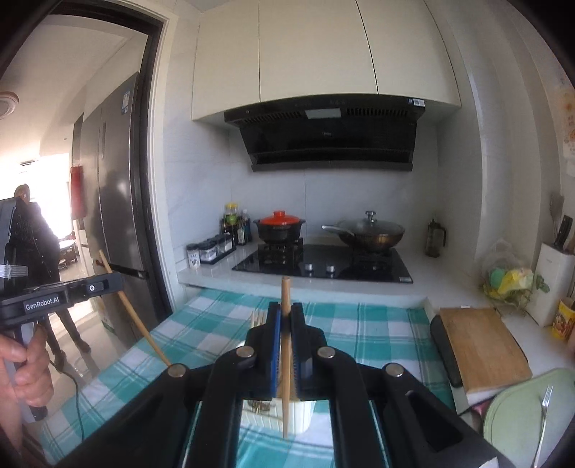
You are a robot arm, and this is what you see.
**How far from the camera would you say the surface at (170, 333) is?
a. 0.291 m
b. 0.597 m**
b.

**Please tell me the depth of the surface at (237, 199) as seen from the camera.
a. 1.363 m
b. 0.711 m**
a.

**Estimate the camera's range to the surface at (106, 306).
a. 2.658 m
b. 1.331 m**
b.

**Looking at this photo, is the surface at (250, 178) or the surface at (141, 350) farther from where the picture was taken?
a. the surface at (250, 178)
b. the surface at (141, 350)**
a.

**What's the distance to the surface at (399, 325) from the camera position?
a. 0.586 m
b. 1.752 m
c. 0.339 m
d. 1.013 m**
a.

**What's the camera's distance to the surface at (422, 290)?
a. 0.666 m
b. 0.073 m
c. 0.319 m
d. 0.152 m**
a.

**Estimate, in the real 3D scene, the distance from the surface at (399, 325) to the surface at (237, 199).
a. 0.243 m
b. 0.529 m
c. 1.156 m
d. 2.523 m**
c.

